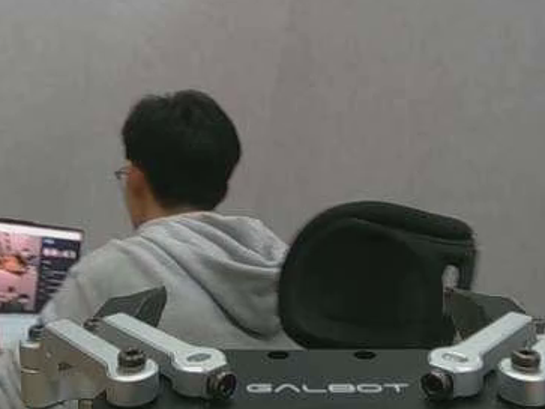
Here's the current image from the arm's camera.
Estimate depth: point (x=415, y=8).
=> 131.6 centimeters or so.
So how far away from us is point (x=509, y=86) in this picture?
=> I'd estimate 105.0 centimeters.
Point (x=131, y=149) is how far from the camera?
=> The depth is 82.0 centimeters.
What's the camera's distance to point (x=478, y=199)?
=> The camera is 110.4 centimeters from point (x=478, y=199).
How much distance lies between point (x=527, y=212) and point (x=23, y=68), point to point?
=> Somewhere around 132.8 centimeters.
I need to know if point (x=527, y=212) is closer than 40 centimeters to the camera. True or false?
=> False
